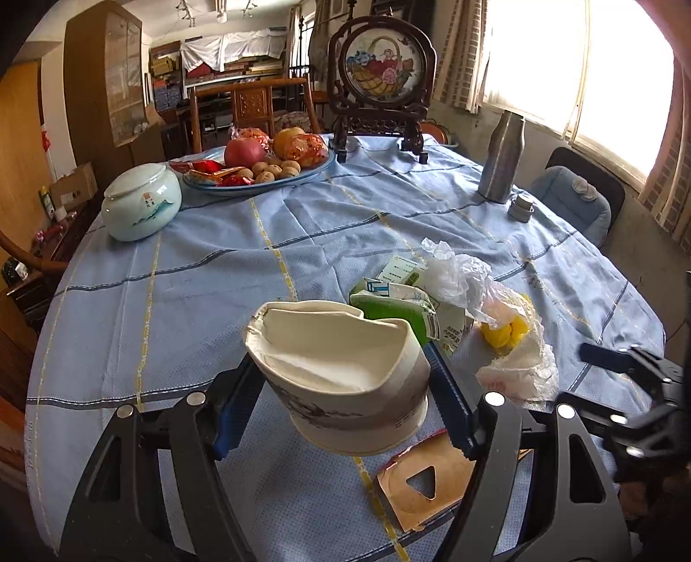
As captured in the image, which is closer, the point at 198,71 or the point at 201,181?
the point at 201,181

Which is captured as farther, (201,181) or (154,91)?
(154,91)

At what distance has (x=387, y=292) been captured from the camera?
192 millimetres

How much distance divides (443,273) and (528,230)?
13.67 inches

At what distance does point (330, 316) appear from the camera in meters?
0.082

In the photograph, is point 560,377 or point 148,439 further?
point 560,377

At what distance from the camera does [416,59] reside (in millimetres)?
451

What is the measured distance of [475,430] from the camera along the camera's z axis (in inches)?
2.36

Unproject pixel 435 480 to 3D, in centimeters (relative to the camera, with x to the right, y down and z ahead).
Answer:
(5.9, 13.3, 13.0)

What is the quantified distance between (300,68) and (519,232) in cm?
385.0

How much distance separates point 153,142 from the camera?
1.951 metres

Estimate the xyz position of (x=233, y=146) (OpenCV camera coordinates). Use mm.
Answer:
(-214, -248, 429)

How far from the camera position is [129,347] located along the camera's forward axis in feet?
0.602

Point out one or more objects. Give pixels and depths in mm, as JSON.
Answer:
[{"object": "crushed paper cup", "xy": [340, 376], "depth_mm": 68}]

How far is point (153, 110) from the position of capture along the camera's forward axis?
7.663ft

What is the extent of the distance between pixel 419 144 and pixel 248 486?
691 mm

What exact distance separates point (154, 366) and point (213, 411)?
6.97 inches

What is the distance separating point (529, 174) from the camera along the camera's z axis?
1.055m
